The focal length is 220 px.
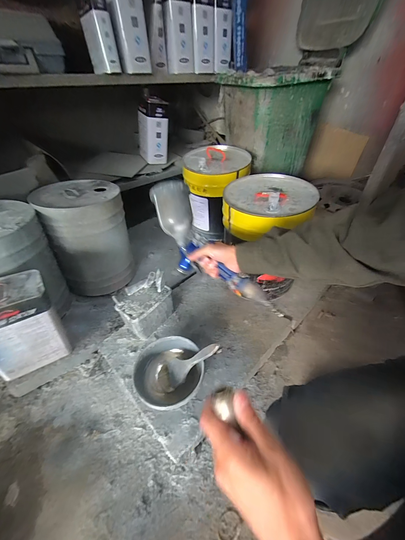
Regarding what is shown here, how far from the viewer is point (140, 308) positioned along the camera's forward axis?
0.649m

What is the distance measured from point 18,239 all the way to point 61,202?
6.45 inches

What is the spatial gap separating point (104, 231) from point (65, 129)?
722 mm

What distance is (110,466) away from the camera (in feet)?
1.719

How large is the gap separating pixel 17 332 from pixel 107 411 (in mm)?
311

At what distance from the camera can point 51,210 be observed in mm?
613

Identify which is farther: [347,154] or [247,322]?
[347,154]

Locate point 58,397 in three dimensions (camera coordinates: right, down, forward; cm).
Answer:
(-41.5, 36.6, 64.2)

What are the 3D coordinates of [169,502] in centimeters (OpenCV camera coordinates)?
(-7.2, 50.0, 48.0)

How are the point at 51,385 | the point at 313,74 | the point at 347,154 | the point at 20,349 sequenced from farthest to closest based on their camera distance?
the point at 347,154 > the point at 313,74 > the point at 51,385 > the point at 20,349

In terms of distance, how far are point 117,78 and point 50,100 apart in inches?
14.78

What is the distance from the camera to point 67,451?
21.43 inches

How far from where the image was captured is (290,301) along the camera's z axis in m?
0.777

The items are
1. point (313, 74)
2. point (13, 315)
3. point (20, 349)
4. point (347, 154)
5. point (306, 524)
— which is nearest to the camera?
point (306, 524)

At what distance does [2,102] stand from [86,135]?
0.306 m

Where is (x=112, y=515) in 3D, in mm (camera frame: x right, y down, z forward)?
(-186, 511, 465)

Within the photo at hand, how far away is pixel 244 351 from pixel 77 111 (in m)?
1.213

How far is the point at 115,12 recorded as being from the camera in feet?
2.295

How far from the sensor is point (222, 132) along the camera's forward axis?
1311mm

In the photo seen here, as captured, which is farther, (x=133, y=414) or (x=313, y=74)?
(x=313, y=74)

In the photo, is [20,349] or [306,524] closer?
[306,524]

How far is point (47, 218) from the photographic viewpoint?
639mm

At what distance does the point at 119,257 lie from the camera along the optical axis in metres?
0.782
